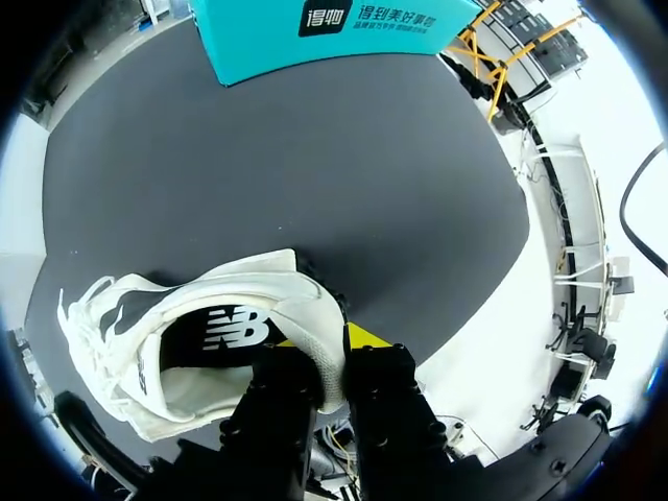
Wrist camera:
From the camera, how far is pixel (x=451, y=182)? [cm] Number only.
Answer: 25.2
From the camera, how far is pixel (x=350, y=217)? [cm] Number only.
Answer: 21.7
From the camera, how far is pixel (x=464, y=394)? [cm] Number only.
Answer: 119.8
